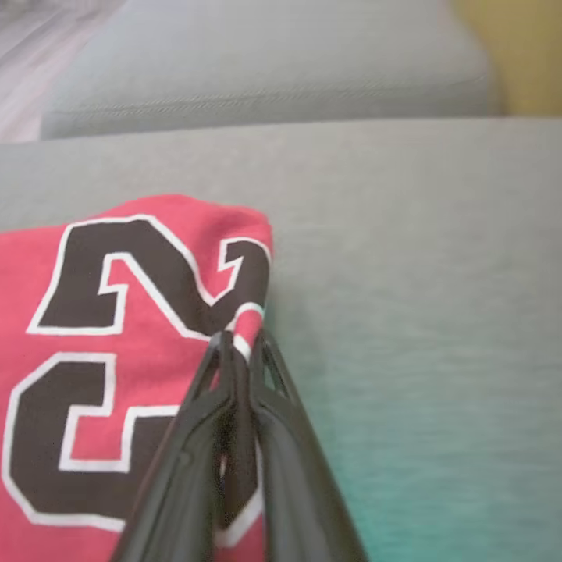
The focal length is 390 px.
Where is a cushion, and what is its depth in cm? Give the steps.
Location: (193, 63)
Endpoints: (65, 70), (478, 48)
Apparent size = √((478 − 65)² + (70 − 48)²) = 414 px
Actual size ≈ 50.0 cm
Depth = focal length × actual size ÷ apparent size = 390 × 50.0 ÷ 414 = 47.1 cm
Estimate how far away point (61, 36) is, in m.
1.845
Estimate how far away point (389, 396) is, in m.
0.135
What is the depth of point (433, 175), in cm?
21.6
